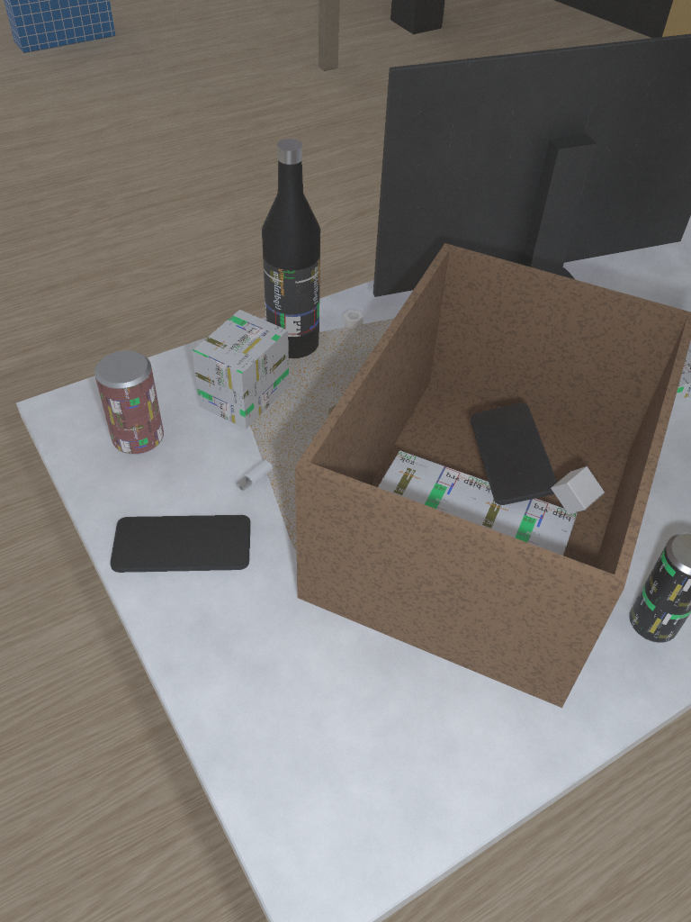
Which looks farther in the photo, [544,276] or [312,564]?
[544,276]

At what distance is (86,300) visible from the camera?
2.25 meters

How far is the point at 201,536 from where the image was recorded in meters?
0.95

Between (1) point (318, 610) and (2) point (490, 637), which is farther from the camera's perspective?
(1) point (318, 610)

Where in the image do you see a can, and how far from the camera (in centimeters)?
(130,402), 97.3 centimeters

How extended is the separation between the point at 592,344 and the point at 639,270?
1.439ft

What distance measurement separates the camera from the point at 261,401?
1.08m

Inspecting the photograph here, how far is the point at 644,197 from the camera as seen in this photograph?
117.9 cm

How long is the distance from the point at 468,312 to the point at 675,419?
0.33 meters

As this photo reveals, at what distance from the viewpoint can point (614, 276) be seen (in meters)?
1.34

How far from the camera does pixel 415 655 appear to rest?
2.852 feet

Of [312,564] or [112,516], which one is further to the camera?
[112,516]

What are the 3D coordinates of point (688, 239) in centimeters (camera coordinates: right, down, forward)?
(59.1, -38.2, 141.8)

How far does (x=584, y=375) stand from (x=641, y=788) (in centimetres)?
79.6

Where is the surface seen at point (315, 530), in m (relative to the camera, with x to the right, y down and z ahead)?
(-0.029, 0.068, 0.805)

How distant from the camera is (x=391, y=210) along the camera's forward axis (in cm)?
105.3

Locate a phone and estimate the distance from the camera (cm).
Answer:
(181, 543), 94.5 cm

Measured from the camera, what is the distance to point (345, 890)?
71.6 centimetres

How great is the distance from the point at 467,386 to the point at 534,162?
0.30 m
